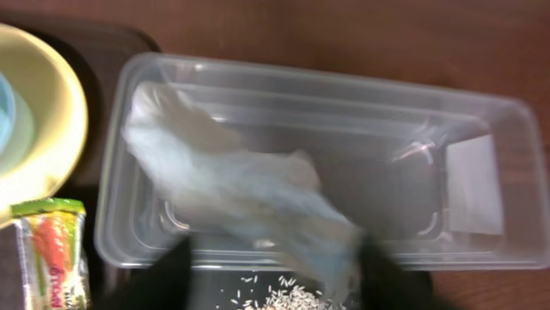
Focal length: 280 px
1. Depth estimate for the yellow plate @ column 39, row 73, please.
26.0 centimeters
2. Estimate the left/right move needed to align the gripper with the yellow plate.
left: 22.1 centimeters
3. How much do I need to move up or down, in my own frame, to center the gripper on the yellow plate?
up: 3.2 centimeters
